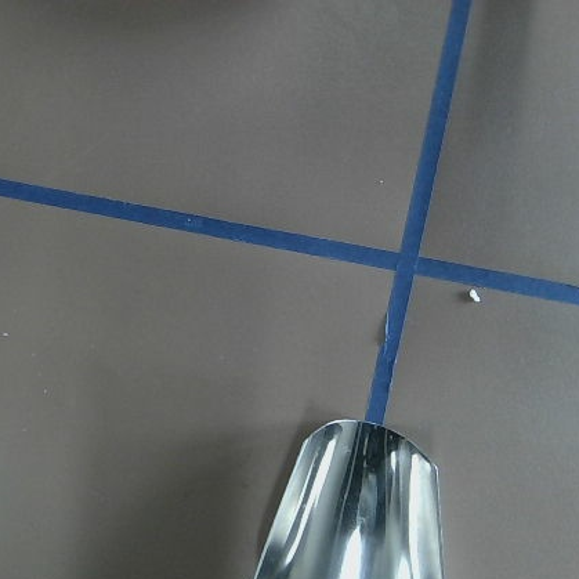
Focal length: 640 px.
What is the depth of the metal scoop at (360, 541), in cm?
32.9
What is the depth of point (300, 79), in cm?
35.3
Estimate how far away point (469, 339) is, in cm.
34.4
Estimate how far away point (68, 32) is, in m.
0.37
